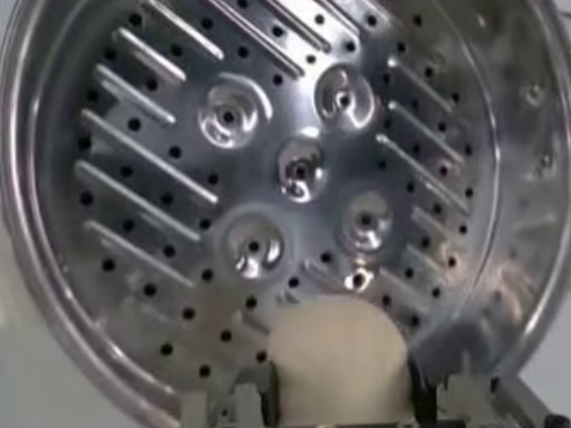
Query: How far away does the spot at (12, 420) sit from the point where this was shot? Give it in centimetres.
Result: 41.9 centimetres
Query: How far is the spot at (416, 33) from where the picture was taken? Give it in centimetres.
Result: 35.5 centimetres
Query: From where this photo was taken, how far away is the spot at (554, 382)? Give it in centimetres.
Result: 55.9 centimetres
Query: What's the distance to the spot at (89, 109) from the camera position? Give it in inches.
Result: 11.7 inches
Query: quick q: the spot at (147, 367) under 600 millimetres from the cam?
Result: yes
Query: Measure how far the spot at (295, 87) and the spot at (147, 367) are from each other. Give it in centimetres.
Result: 17.7 centimetres
